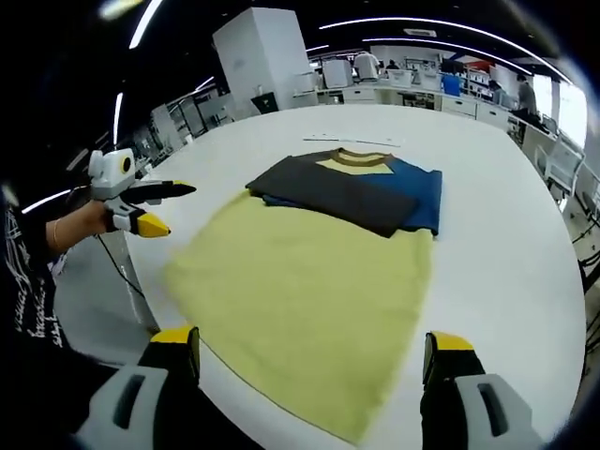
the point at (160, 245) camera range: 334mm
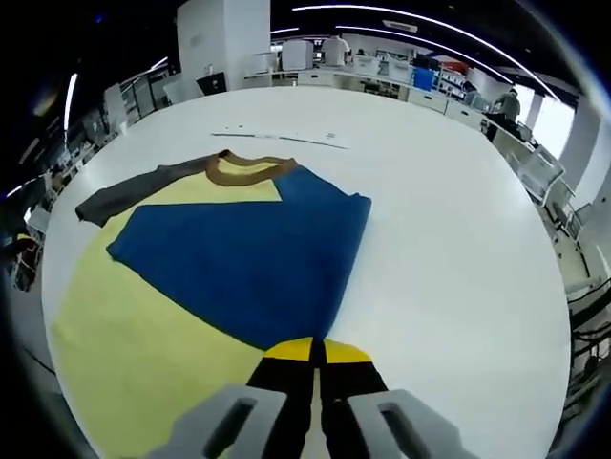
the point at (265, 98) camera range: 543mm
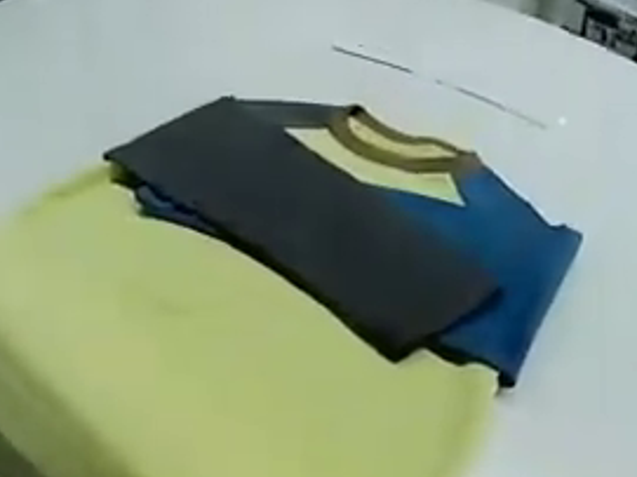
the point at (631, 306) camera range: 295mm
